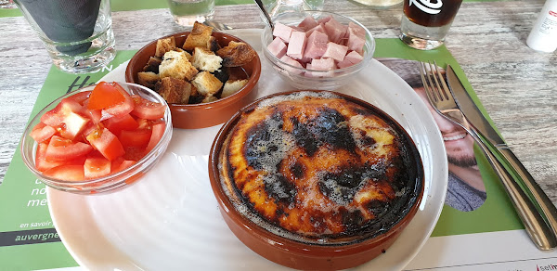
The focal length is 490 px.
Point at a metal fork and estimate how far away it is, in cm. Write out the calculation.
Position in the image: (506, 177)
Edge pixels: (419, 62), (552, 248)
Span in pixels = sqrt((552 - 419)^2 + (248 - 62)^2) = 229 px
Actual span ≈ 17.0 cm
Distance = focal length * actual span / span in pixels = 490 * 17.0 / 229 = 36.4 cm
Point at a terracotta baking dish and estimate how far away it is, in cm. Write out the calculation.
Position in the image: (205, 109)
Edge pixels: (126, 68), (252, 100)
Span in pixels = sqrt((252 - 126)^2 + (100 - 68)^2) = 130 px
Actual span ≈ 10.4 cm
Distance = focal length * actual span / span in pixels = 490 * 10.4 / 130 = 39.2 cm
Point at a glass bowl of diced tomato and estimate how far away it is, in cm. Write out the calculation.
Position in the image: (98, 137)
Edge pixels: (24, 160), (169, 115)
Span in pixels = sqrt((169 - 24)^2 + (160 - 115)^2) = 152 px
Actual span ≈ 10.8 cm
Distance = focal length * actual span / span in pixels = 490 * 10.8 / 152 = 34.8 cm
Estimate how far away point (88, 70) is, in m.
0.46
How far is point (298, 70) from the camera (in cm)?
40.8
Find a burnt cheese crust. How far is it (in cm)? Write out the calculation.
Position in the image: (319, 166)
Edge pixels: (223, 146), (420, 187)
Span in pixels = sqrt((420 - 223)^2 + (187 - 146)^2) = 201 px
Actual span ≈ 13.3 cm
Distance = focal length * actual span / span in pixels = 490 * 13.3 / 201 = 32.4 cm
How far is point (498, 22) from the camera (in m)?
0.56
